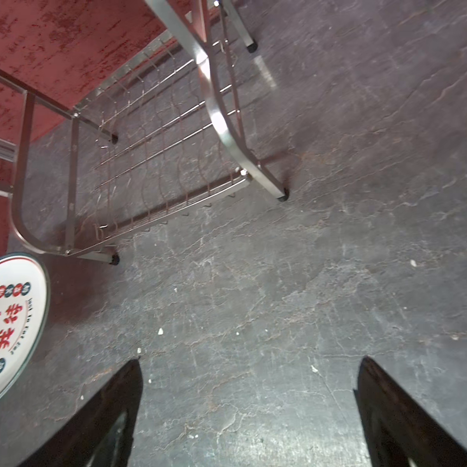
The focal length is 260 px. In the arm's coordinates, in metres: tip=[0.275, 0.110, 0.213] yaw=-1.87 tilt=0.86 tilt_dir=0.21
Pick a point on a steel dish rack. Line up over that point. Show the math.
Steel dish rack: at (216, 108)
Spot straight below the gripper: (344, 331)
Error right in the picture ≈ -0.061 m
Error up in the picture ≈ 0.166 m
Picture right, in the arm's axes = (cos(yaw), sin(yaw)) = (cos(-1.87), sin(-1.87)) = (-0.295, -0.956)
Picture up, in the arm's axes = (-sin(yaw), cos(yaw)) = (0.956, -0.295)
Move = error right × picture right + error up × picture up = -0.061 × (-0.295, -0.956) + 0.166 × (0.956, -0.295) = (0.177, 0.009) m
New position = tip + move = (0.275, 0.110) + (0.177, 0.009) = (0.452, 0.119) m
Length of the move = √(0.177² + 0.009²) = 0.177 m
Lined up before the move (within 0.02 m)? 0.177 ≥ 0.02, so no
